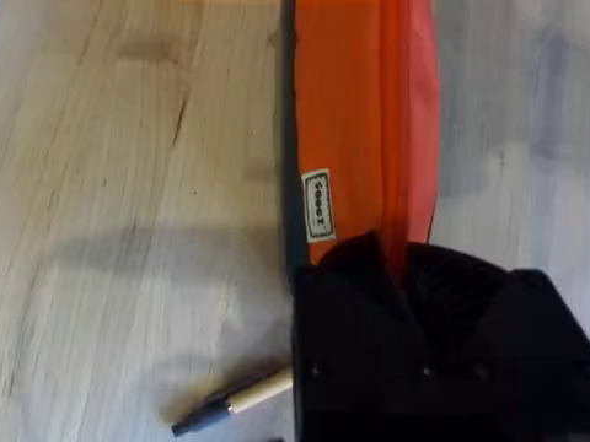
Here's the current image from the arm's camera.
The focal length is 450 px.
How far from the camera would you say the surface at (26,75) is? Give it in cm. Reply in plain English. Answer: The surface at (26,75) has a depth from the camera of 26.8 centimetres.
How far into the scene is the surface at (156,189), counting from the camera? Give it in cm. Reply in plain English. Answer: The surface at (156,189) has a depth from the camera of 26.6 centimetres.
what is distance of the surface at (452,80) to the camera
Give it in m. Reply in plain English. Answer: The z-distance from the camera to the surface at (452,80) is 0.308 metres.
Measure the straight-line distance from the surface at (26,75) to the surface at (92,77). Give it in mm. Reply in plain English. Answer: Taking depth into account, the surface at (26,75) and the surface at (92,77) are 39 millimetres apart.
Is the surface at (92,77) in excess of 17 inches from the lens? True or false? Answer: False.
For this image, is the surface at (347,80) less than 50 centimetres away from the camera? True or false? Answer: True.
